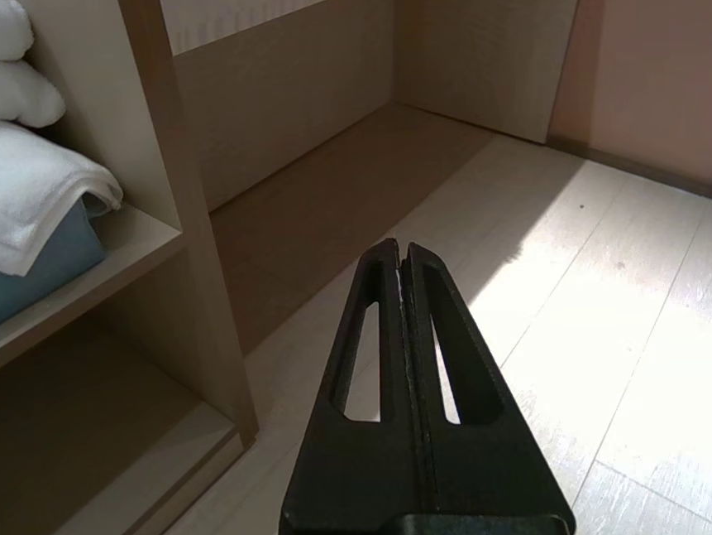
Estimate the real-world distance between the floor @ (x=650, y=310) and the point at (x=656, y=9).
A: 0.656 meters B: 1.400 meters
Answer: A: 0.656 meters
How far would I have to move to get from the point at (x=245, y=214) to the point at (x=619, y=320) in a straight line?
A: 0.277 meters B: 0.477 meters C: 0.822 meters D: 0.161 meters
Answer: C: 0.822 meters
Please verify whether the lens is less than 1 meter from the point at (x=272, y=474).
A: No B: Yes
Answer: B: Yes
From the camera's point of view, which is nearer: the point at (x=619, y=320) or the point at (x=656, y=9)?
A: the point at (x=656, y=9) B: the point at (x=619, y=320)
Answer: B: the point at (x=619, y=320)
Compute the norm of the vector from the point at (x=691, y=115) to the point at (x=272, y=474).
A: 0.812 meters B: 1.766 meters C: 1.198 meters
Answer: C: 1.198 meters
